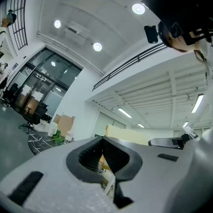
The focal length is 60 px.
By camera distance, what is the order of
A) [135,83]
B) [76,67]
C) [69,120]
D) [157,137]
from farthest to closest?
1. [157,137]
2. [76,67]
3. [69,120]
4. [135,83]

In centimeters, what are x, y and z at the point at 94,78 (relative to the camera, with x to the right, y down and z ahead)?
(-87.3, -201.6, 427.6)

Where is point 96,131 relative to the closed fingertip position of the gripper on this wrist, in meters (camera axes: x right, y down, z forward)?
(-0.669, 1.671, 3.895)

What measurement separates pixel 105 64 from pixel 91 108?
318.9 centimetres

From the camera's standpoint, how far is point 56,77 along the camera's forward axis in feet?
9.708

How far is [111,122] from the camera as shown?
16.268 feet

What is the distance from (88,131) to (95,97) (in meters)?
2.181

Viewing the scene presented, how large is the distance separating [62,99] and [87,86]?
174.8 centimetres

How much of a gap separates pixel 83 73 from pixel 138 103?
12.738 ft

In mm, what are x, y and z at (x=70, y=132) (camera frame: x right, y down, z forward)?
(-456, 337, 698)

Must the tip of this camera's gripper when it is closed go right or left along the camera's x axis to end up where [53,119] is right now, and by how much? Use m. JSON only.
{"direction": "left", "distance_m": 2.593}

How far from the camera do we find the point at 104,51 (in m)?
3.119

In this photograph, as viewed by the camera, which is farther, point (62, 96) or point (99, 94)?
point (62, 96)

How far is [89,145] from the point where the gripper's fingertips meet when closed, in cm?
4.2

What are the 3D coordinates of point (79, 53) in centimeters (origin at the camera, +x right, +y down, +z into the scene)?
(-179.9, -369.9, 334.0)

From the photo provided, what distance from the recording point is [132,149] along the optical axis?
2.59 inches

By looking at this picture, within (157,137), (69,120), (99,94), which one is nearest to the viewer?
(99,94)

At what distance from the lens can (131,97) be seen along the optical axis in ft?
8.655

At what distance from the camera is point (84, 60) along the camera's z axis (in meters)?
3.517

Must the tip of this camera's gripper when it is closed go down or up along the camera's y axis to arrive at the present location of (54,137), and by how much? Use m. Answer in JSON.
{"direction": "down", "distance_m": 0.346}

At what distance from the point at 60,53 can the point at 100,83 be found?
11.950 feet

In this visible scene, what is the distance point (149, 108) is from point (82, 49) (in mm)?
5296

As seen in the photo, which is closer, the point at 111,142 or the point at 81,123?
the point at 111,142

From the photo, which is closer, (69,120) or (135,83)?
(135,83)

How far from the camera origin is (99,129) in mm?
4187

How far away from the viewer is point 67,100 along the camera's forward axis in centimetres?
309.0

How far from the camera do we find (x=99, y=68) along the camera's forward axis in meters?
4.263
